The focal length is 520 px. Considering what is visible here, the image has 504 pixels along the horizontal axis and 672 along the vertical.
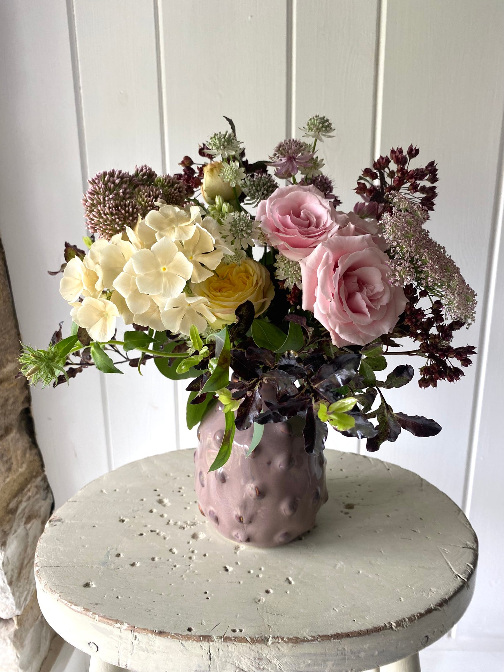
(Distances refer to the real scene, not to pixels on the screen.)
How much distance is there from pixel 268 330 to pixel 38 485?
0.78 m

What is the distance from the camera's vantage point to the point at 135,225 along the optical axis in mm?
511

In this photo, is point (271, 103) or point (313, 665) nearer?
point (313, 665)

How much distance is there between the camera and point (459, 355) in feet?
1.65

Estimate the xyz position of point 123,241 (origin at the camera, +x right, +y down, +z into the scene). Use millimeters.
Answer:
(-122, -90, 493)

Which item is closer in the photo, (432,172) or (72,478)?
(432,172)

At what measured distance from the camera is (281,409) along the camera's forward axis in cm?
48

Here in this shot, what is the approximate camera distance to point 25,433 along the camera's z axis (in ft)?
3.48

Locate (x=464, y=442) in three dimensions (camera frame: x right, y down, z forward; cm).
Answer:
(42, 21, 104)

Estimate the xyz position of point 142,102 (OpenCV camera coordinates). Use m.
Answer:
(-0.19, -0.41, 0.91)

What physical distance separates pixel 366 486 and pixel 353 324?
40 centimetres

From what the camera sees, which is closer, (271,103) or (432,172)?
(432,172)

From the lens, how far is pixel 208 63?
2.90ft

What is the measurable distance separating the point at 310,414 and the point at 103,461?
2.48ft

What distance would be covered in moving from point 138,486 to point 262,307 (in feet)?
1.26

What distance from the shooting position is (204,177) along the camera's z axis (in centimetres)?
55

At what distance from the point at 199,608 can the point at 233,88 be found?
2.60ft

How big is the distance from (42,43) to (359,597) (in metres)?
0.97

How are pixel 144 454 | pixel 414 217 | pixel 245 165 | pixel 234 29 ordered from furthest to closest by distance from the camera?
pixel 144 454, pixel 234 29, pixel 245 165, pixel 414 217

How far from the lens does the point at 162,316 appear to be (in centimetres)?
48

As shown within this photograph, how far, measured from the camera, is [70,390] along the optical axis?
3.47ft

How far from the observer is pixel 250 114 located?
2.97 ft

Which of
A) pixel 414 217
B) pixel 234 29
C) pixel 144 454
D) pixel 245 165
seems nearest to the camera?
pixel 414 217
